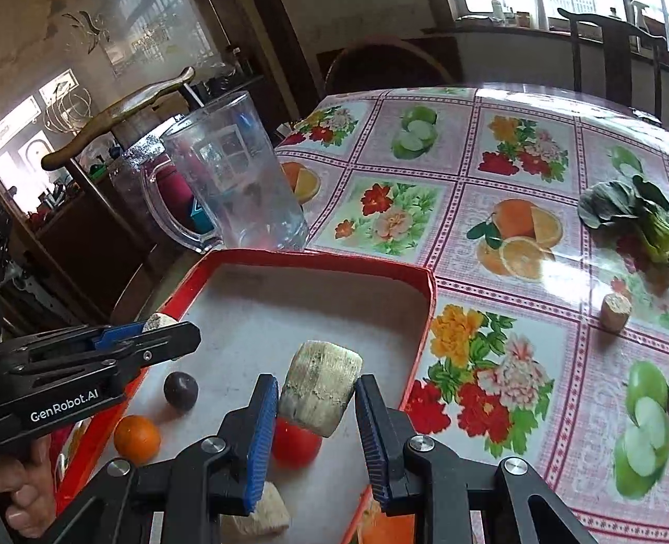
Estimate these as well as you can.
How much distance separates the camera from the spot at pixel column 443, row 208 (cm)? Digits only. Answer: 27.4
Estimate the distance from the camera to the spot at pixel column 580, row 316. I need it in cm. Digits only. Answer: 16.8
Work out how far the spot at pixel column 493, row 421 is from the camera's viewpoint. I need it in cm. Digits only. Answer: 14.6
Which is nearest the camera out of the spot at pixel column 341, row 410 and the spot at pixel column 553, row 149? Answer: spot at pixel column 341, row 410
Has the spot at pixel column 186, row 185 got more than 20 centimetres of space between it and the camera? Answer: yes
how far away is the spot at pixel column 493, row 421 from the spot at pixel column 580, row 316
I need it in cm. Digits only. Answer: 9.7
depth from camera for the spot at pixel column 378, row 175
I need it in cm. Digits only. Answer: 32.7
